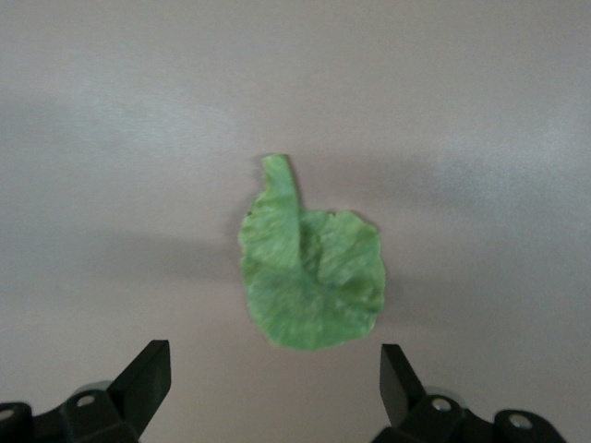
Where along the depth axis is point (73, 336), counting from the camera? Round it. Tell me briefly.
Approximately 28 cm.

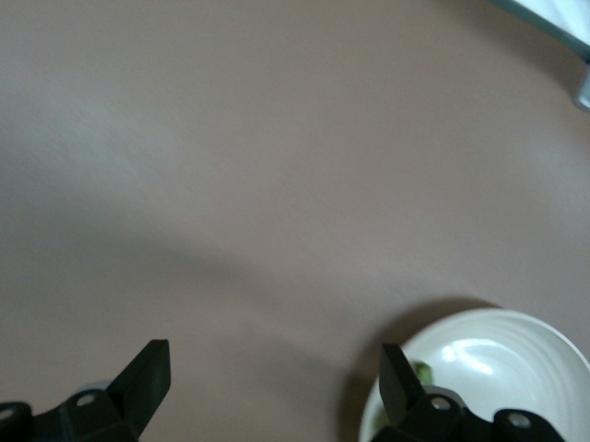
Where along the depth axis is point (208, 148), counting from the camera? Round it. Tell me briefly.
Approximately 27 cm.

